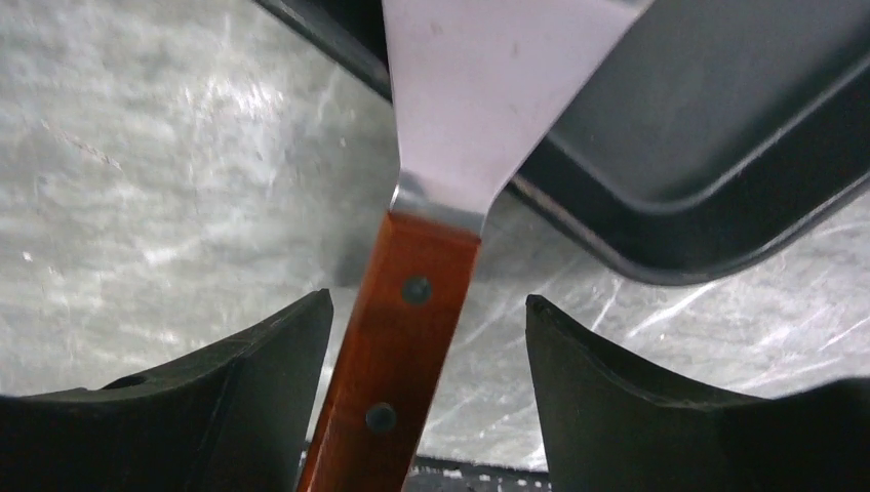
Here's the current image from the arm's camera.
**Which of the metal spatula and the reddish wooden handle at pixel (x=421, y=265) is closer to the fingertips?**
reddish wooden handle

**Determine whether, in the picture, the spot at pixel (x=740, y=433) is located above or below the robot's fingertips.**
below

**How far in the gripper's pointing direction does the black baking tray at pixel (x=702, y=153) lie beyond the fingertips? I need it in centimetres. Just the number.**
3.0

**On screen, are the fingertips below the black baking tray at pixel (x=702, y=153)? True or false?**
true

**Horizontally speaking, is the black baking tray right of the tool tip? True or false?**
true

